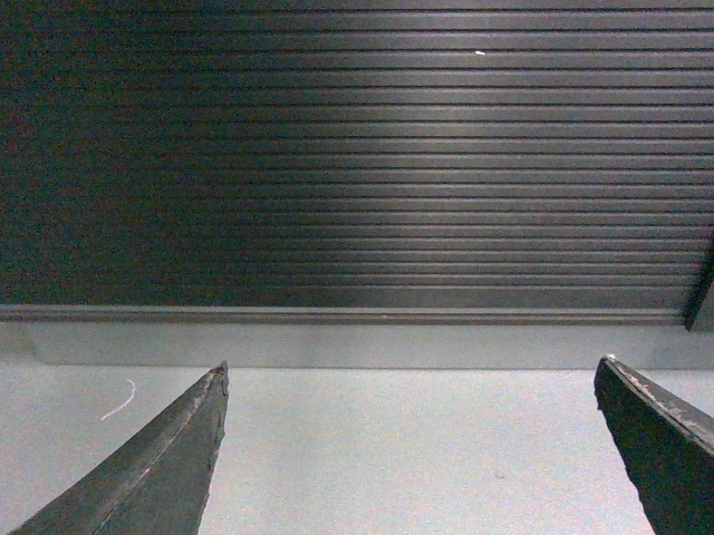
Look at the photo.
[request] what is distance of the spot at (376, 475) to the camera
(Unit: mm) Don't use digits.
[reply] seven hundred twenty-five millimetres
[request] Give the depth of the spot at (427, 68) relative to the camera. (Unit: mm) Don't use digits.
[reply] six hundred one millimetres
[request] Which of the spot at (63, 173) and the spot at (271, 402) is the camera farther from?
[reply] the spot at (271, 402)
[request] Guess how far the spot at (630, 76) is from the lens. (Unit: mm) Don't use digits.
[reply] five hundred ninety-five millimetres
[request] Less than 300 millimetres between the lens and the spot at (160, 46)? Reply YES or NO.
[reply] NO
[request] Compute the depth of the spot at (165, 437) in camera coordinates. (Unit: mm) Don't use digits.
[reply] seventy-seven millimetres
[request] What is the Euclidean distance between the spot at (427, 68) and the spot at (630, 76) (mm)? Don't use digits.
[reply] two hundred seventy-one millimetres
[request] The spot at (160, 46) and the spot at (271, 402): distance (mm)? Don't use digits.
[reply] six hundred fourteen millimetres
